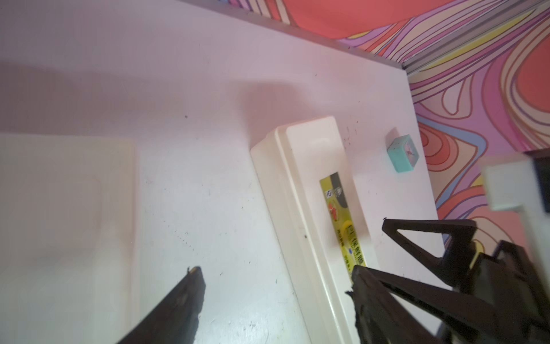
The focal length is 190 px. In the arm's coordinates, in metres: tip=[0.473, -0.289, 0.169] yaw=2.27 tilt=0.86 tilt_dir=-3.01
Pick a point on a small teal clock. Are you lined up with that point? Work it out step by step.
Small teal clock: at (402, 151)
Spot straight below the gripper: (207, 243)
Offset right in the image ≈ 0.382 m
Offset up in the image ≈ 0.154 m
Image right, in the arm's axes = (cos(yaw), sin(yaw)) = (cos(2.27), sin(2.27)) = (-0.644, 0.765)
Image up, in the arm's axes = (-sin(yaw), cos(yaw)) = (-0.765, -0.644)
Move = offset right * image right + offset up * image up = 0.382 * (-0.644, 0.765) + 0.154 * (-0.765, -0.644) = (-0.364, 0.193) m
New position = tip + move = (0.473, -0.289) + (-0.364, 0.193) = (0.109, -0.096) m
Distance to move = sqrt((-0.364)^2 + 0.193^2) = 0.412 m
Lined up (within 0.02 m)? 0.412 >= 0.02, so no
